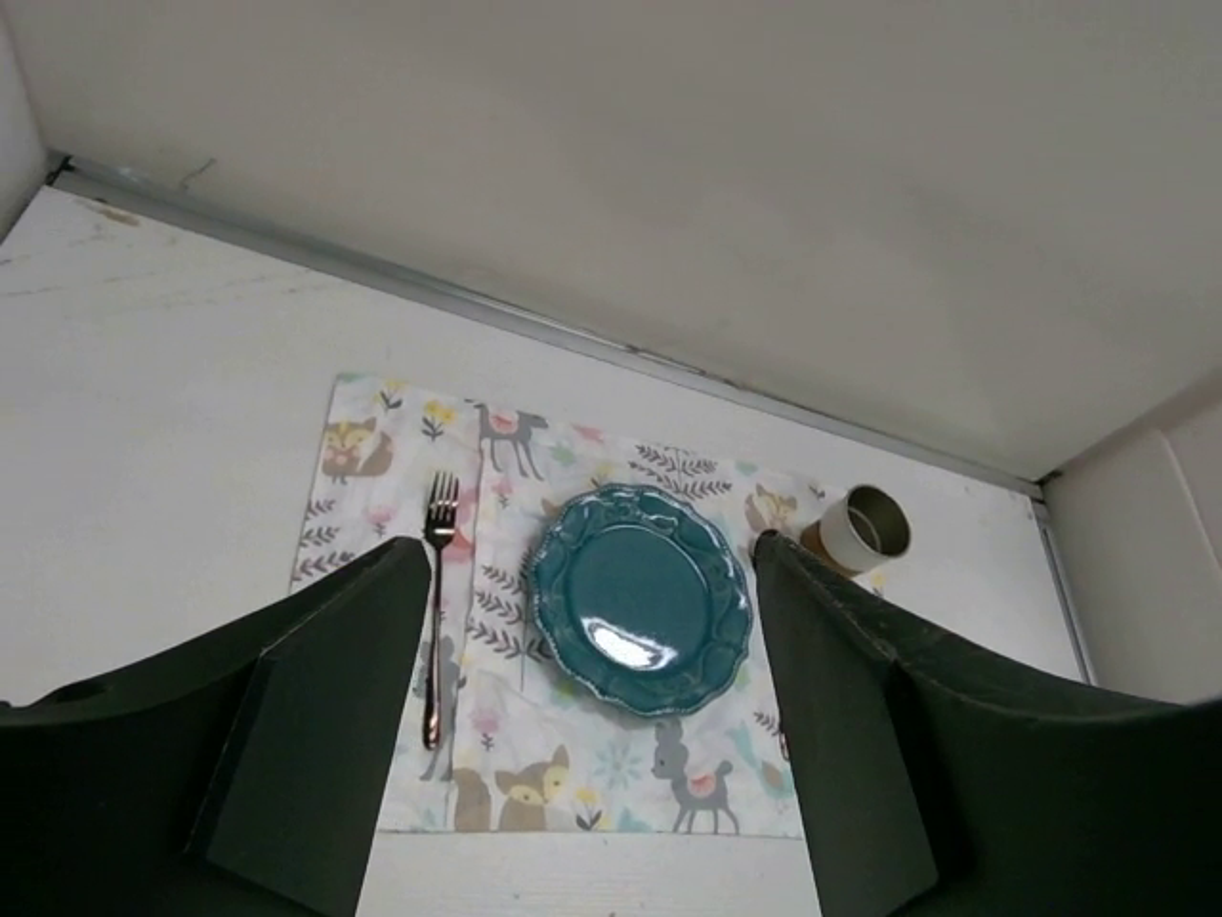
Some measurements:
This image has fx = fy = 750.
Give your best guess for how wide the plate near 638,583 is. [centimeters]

The plate near 638,583 is approximately 19.7 centimeters in width.

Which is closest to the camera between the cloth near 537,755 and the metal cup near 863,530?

Of the cloth near 537,755 and the metal cup near 863,530, the one in front from the camera's view is the cloth.

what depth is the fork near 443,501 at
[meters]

In camera coordinates, the fork near 443,501 has a depth of 0.609 meters.

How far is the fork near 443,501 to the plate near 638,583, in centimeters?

The actual distance between the fork near 443,501 and the plate near 638,583 is close to 17.9 centimeters.

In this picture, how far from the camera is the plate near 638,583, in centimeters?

The plate near 638,583 lies at roughly 64.6 centimeters from the camera.

